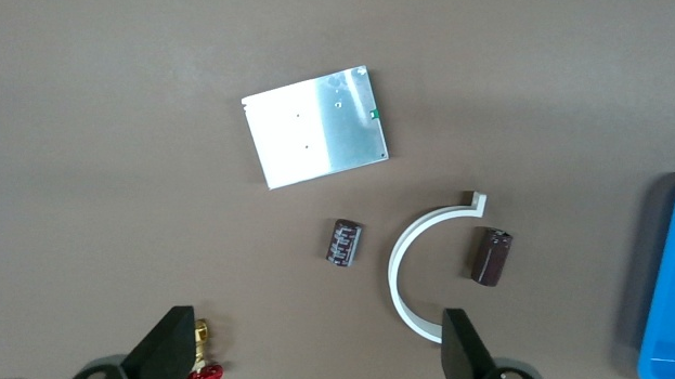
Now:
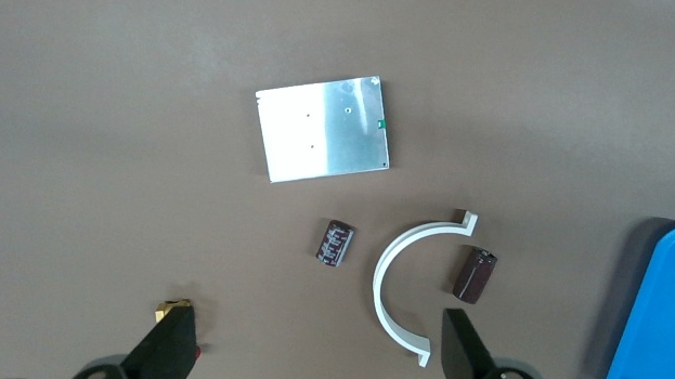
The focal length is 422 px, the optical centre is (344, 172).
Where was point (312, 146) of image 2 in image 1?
[306, 147]
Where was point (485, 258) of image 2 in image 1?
[500, 237]
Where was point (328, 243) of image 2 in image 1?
[337, 243]
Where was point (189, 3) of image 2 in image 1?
[162, 18]
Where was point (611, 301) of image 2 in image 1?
[636, 265]
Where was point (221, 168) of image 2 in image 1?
[218, 181]
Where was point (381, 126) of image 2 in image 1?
[375, 116]
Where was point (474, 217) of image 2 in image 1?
[482, 197]
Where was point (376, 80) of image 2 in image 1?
[363, 70]
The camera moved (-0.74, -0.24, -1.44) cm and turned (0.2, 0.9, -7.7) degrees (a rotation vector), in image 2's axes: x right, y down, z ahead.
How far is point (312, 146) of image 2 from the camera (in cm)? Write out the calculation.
Match in image 1: (306, 147)
Lens distortion: small
With the camera's turn undone = (306, 147) rotated by (-0.2, -0.9, 7.7) degrees = (303, 143)
Disparity in x = 303 - 312 = -9 px, too small to triangulate
Depth by eye ≈ 44.8 cm
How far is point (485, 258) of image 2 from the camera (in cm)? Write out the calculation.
Match in image 1: (500, 237)
Lens distortion: small
With the camera's turn undone = (500, 237) rotated by (-0.2, -0.9, 7.7) degrees = (482, 258)
Disparity in x = 482 - 485 = -3 px, too small to triangulate
Depth by eye ≈ 48.0 cm
